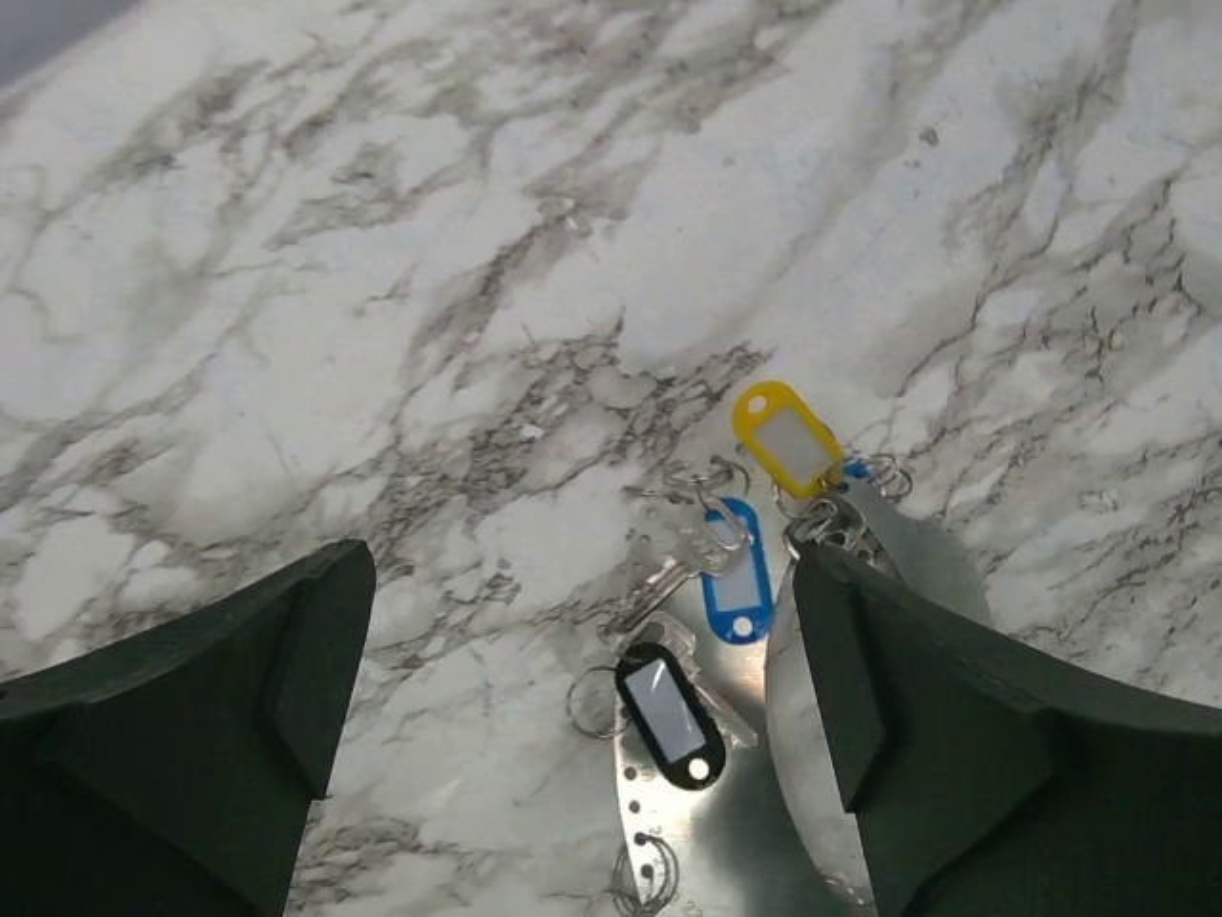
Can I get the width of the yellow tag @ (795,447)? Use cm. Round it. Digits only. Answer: 2
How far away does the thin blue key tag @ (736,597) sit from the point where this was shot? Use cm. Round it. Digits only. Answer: 25
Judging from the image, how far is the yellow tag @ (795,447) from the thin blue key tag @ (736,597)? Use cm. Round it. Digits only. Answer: 5
